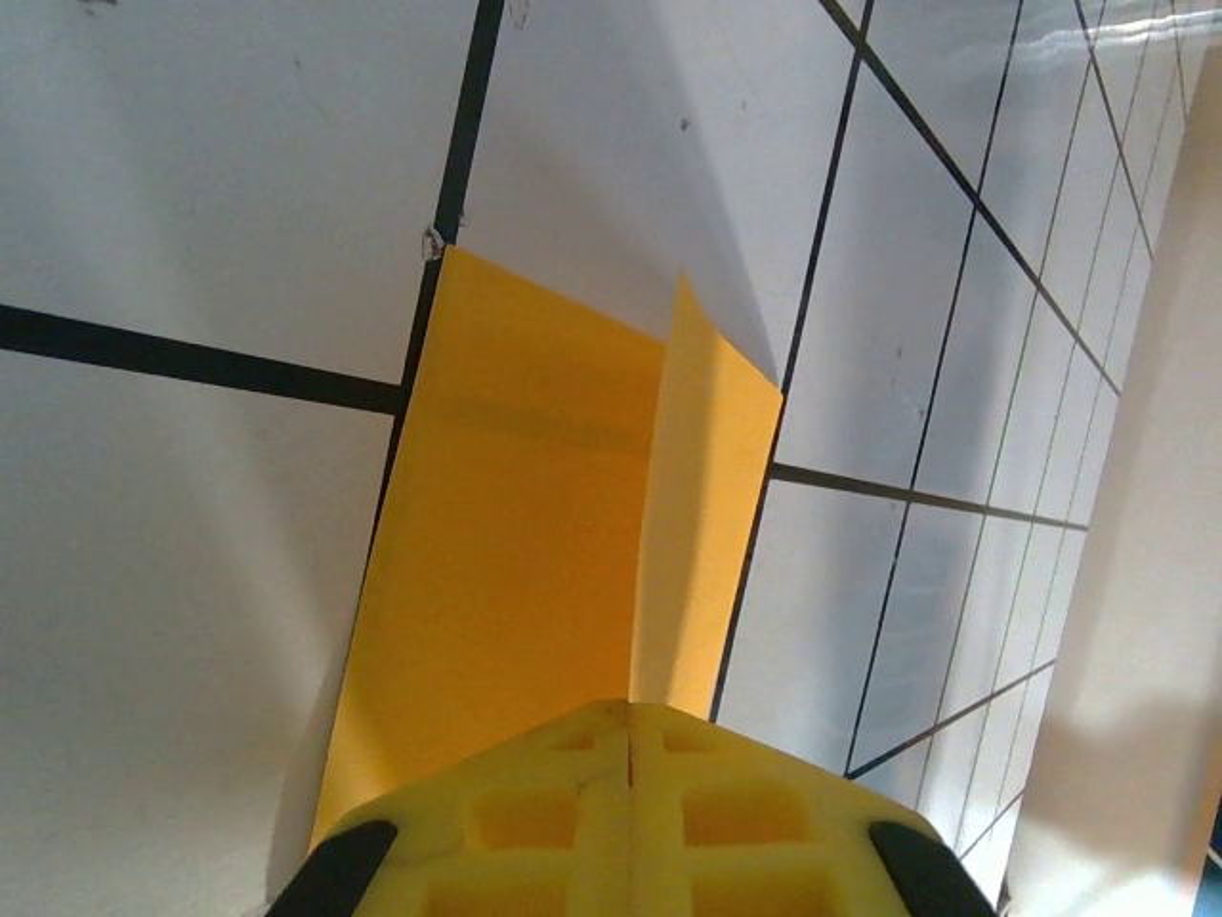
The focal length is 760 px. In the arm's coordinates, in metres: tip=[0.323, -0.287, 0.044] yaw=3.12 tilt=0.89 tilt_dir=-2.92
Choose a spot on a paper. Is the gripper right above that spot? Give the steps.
Paper: pixel (554, 537)
Spot straight below the gripper: (452, 652)
Offset right in the image ≈ 0.021 m
Offset up in the image ≈ 0.011 m
Image right, in the arm's axes = (cos(yaw), sin(yaw)) = (cos(3.12), sin(3.12)) = (-1.000, 0.022)
Image up, in the arm's axes = (-sin(yaw), cos(yaw)) = (-0.022, -1.000)
Move = offset right × image right + offset up × image up = 0.021 × (-1.000, 0.022) + 0.011 × (-0.022, -1.000) = (-0.021, -0.011) m
New position = tip + move = (0.323, -0.287) + (-0.021, -0.011) = (0.302, -0.298) m
Length of the move = √((-0.021)² + (-0.011)²) = 0.024 m
Lined up (within 0.02 m)? 0.024 ≥ 0.02, so no
